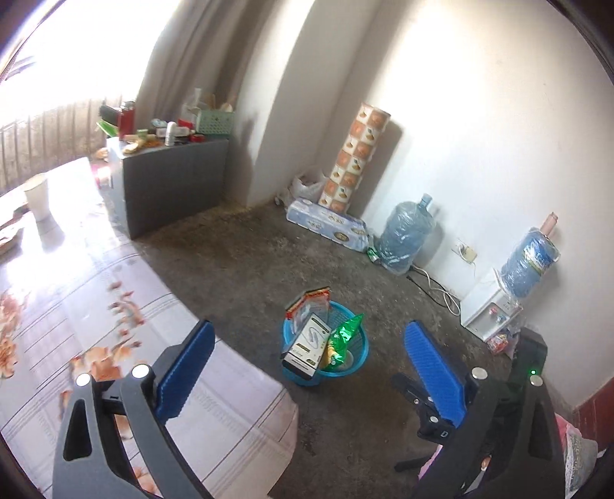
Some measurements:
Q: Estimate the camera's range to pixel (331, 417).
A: 64.8 centimeters
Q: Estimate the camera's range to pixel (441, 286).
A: 146.7 centimeters
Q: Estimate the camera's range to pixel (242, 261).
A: 104.7 centimeters
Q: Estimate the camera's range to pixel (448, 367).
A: 6.8 centimeters
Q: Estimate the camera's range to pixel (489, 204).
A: 110.2 centimeters
